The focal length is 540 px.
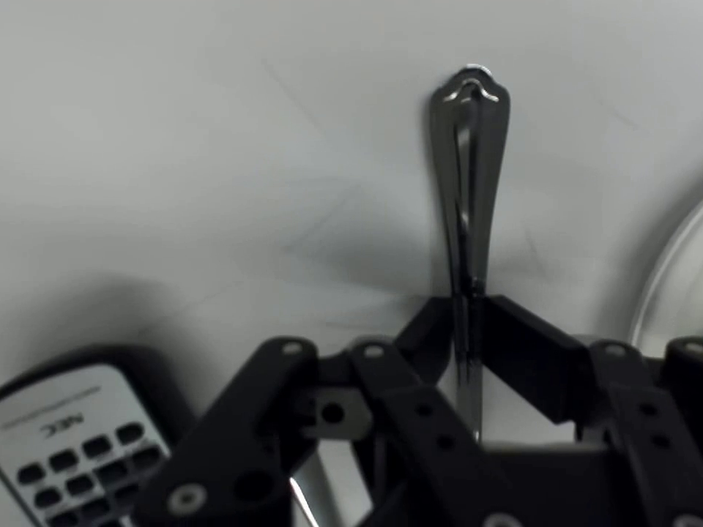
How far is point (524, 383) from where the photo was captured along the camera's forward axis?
142 mm

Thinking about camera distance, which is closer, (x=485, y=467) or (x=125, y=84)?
(x=485, y=467)

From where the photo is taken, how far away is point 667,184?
0.160 metres

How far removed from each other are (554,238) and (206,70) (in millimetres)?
112

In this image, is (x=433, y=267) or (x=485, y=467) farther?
(x=433, y=267)

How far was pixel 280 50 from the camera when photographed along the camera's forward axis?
14.6 centimetres

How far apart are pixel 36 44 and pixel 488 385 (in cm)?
16.4

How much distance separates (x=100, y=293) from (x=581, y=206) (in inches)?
5.80

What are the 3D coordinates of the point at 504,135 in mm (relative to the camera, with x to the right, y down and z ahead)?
(44, -37, 152)

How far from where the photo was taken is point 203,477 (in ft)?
0.272

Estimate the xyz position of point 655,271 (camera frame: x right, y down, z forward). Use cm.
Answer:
(9.2, 0.2, 16.1)

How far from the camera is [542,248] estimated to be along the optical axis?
6.46 inches

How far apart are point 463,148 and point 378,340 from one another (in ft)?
0.200

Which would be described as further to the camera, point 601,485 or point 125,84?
point 125,84

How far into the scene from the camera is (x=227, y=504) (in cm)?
7.8

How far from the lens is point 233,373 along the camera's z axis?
172 millimetres

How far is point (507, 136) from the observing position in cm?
15.4
